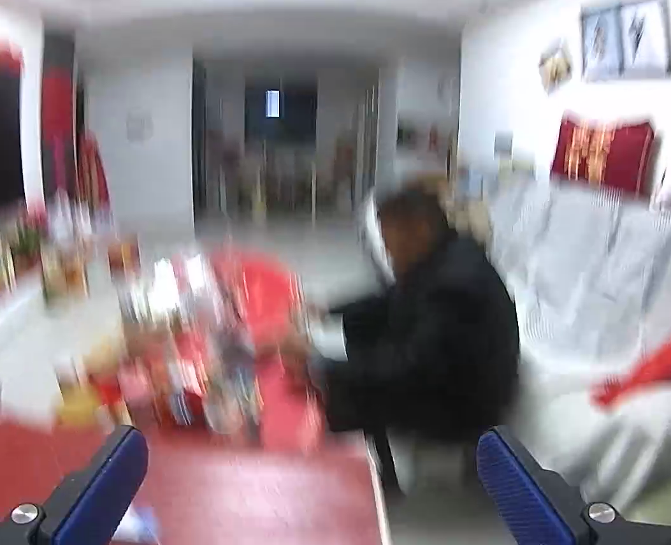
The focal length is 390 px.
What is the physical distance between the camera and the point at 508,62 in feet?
8.835

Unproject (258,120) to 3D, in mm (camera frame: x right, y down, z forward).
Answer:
(-938, -1932, 4620)

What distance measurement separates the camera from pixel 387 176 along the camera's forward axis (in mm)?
4478

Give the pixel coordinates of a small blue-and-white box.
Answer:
[137, 526]

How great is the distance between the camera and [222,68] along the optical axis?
424.5 centimetres

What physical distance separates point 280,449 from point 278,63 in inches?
189.47

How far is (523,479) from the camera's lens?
3.02 inches

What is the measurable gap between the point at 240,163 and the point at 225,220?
76.5 centimetres

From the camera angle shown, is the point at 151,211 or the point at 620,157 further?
the point at 151,211

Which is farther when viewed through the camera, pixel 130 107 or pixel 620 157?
pixel 130 107

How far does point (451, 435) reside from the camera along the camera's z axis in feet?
3.268

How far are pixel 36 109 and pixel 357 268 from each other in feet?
10.562

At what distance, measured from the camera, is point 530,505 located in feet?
0.234

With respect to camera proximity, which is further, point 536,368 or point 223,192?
point 223,192

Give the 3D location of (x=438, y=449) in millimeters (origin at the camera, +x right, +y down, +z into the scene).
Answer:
(328, 542, 1108)

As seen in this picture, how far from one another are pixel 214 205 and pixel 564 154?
403.3cm

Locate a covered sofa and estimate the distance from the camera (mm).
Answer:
(634, 293), 1197 mm

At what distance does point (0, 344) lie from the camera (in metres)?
1.723

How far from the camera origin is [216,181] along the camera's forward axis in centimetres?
472.4
